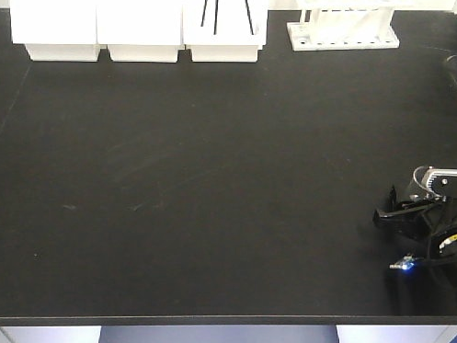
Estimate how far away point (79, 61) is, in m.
0.901
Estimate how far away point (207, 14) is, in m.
0.998
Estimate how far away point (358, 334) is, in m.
1.129
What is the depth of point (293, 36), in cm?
95.0
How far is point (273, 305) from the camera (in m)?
0.565
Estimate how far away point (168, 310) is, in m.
0.560
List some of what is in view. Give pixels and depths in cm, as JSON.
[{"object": "white test tube rack", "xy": [341, 16], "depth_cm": 92.0}]
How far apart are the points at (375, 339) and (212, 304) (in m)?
0.582
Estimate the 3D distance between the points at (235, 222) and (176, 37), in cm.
40.9
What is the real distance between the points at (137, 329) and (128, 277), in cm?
81.9
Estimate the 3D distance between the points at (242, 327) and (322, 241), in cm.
79.4
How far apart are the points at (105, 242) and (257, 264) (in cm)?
21.1
